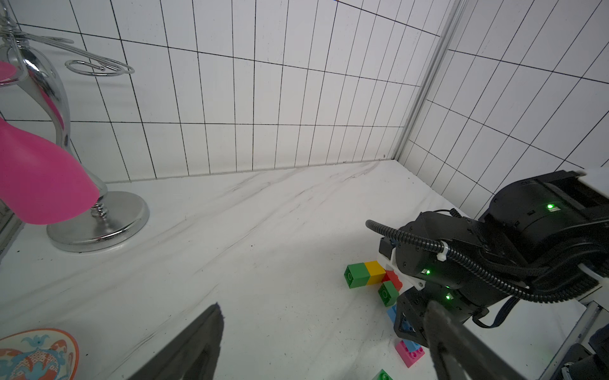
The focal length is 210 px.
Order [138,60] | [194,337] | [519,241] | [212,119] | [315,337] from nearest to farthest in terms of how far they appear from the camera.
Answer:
[194,337] → [519,241] → [315,337] → [138,60] → [212,119]

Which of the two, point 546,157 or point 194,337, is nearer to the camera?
point 194,337

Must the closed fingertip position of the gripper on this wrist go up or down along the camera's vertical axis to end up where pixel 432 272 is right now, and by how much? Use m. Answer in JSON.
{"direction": "down", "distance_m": 0.022}

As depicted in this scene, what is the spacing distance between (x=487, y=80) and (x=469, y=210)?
39.3cm

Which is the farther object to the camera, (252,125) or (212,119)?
(252,125)

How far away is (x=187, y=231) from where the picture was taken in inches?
17.69

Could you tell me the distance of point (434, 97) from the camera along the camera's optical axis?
79.8cm

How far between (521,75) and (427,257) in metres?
0.707

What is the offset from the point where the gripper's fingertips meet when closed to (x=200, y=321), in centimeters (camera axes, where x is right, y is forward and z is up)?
(-4.2, -1.7, 0.5)

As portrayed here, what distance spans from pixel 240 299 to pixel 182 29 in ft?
1.675

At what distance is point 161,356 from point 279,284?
361mm

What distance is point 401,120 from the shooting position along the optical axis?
0.862m

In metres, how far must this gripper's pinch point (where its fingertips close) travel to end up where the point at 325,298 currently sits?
0.337

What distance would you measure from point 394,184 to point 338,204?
28.2 centimetres

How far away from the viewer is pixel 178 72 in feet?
1.544

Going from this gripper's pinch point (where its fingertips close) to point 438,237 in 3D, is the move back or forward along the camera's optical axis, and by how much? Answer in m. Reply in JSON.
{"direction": "forward", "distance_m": 0.102}

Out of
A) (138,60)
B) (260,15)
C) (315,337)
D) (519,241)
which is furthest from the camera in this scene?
(260,15)

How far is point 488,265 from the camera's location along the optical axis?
19.2 cm

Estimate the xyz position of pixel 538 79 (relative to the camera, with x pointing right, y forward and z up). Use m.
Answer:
(0.592, 0.566, 0.278)

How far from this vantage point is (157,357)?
62 mm

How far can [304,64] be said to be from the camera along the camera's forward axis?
22.90 inches

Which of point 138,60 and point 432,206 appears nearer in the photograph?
point 138,60

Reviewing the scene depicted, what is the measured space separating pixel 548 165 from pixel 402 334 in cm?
77.7

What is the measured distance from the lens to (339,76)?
644 millimetres

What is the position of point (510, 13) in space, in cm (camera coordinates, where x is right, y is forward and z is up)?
(54.4, 59.6, 46.6)

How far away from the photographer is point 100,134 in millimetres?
467

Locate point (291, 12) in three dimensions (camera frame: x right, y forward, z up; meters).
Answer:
(-0.056, 0.504, 0.396)
